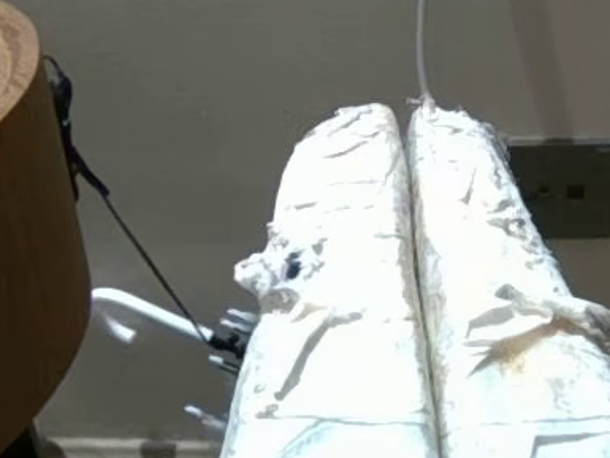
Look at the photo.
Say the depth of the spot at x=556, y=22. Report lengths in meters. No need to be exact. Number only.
0.75

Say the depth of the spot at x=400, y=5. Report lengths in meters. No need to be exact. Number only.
0.75

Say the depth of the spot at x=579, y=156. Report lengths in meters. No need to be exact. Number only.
0.80

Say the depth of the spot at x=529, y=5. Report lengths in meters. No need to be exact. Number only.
0.74

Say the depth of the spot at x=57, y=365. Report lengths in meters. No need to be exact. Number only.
0.55

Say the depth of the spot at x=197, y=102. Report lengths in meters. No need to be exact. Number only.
0.82

